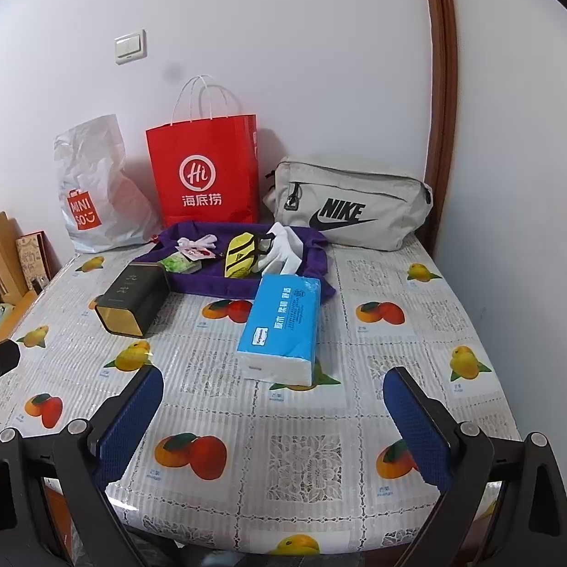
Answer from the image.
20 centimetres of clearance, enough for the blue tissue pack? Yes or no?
Yes.
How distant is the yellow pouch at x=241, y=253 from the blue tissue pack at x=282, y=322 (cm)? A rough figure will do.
21 centimetres.
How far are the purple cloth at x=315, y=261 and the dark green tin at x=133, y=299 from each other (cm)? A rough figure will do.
32 centimetres.
